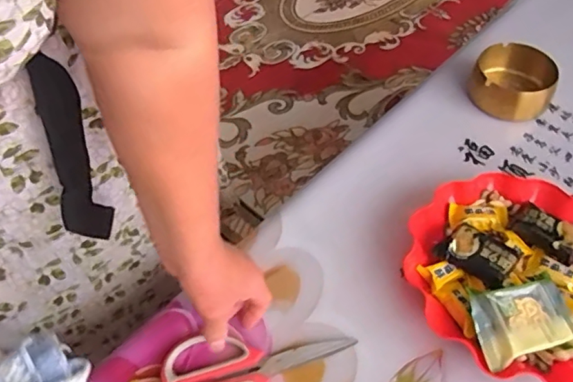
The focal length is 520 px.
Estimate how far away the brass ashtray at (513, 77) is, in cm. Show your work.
Endpoints: (467, 82), (557, 82)
Actual size ≈ 13.0 cm
Size in the image = 557 - 467 = 90 px
Depth = focal length * actual size / size in the image = 520 * 13.0 / 90 = 75.1 cm
